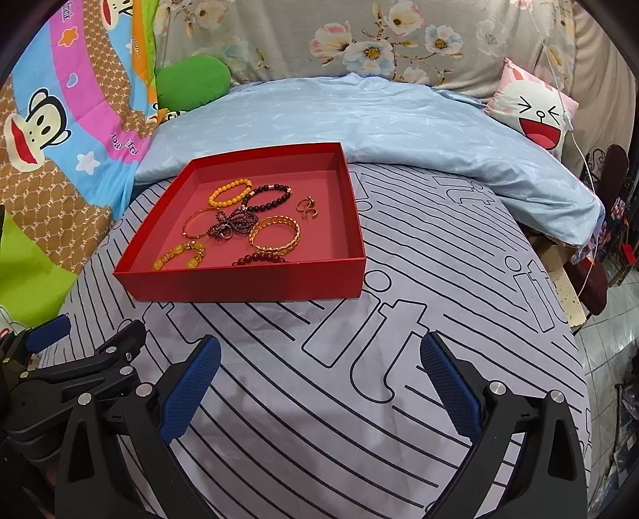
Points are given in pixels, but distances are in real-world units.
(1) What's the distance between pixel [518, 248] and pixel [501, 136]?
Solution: roughly 0.526 meters
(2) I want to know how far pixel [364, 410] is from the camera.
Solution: roughly 0.153 meters
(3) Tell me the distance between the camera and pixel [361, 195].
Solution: roughly 0.315 meters
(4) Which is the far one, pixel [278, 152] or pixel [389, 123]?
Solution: pixel [389, 123]
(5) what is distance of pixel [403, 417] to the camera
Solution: roughly 0.146 meters
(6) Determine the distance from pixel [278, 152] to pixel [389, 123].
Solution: roughly 0.273 meters
